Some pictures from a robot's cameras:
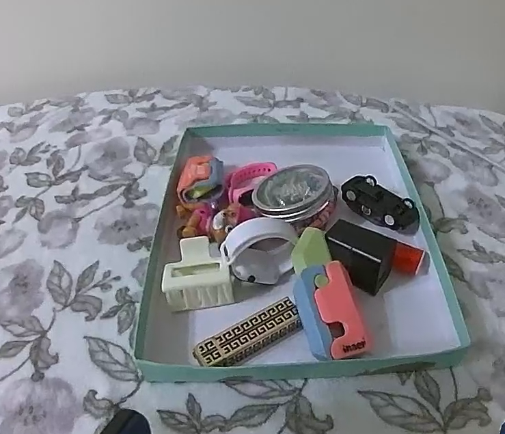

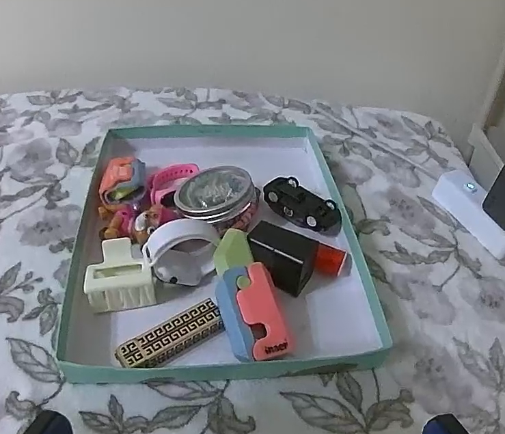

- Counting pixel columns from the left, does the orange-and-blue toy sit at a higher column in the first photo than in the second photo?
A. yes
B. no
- A
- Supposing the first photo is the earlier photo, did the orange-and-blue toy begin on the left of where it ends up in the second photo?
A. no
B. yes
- A
